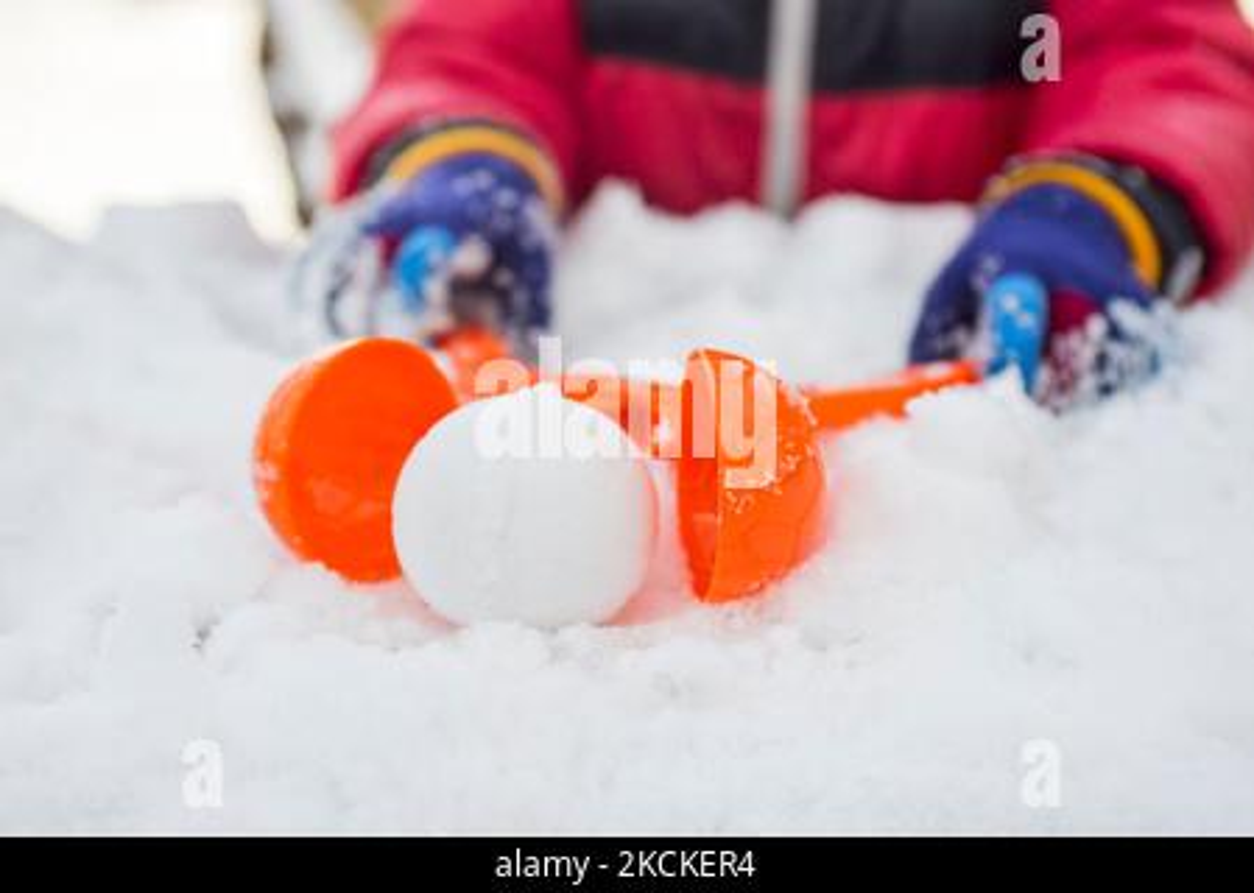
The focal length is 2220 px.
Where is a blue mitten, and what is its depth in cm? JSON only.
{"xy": [1073, 274], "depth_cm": 74.3}
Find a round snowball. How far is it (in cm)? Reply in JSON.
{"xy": [526, 514], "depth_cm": 59.4}
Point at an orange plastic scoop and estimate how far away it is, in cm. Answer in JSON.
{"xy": [713, 489], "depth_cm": 63.1}
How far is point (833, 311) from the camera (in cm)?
83.7
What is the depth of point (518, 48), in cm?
95.3
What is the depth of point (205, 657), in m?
0.61
